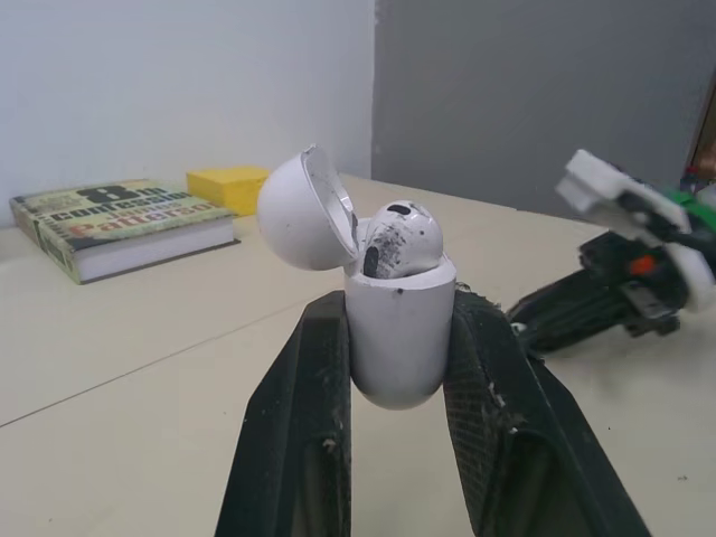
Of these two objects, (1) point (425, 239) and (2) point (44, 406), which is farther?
(2) point (44, 406)

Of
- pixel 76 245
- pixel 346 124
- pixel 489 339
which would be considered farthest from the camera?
pixel 346 124

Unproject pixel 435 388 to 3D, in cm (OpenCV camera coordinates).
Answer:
(1.4, 2.2, 8.2)

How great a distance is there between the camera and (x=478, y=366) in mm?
66

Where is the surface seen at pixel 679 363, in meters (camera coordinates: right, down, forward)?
(0.199, 0.057, 0.269)

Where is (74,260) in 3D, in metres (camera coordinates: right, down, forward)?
(-0.236, -0.009, 0.362)

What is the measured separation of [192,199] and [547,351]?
0.40 metres

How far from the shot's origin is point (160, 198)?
49.1 cm

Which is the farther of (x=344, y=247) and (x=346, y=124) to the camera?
(x=346, y=124)

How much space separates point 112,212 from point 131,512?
0.35m

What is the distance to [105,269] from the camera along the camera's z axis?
1.252 ft

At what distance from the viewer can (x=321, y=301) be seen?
0.274 ft

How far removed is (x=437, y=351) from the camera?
7.8cm

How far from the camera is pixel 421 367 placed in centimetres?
7.8

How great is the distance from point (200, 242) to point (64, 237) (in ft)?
0.38

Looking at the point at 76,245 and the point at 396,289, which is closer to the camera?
the point at 396,289

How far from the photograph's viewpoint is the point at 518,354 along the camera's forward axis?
0.224 ft

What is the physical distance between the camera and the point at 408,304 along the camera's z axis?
0.240 ft

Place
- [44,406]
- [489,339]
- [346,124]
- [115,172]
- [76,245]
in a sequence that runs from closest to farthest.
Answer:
[489,339] < [44,406] < [76,245] < [115,172] < [346,124]

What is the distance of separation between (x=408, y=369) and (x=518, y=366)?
0.063 ft

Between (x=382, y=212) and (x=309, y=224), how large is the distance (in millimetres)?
15

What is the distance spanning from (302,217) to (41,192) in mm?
583

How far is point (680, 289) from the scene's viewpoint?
218mm
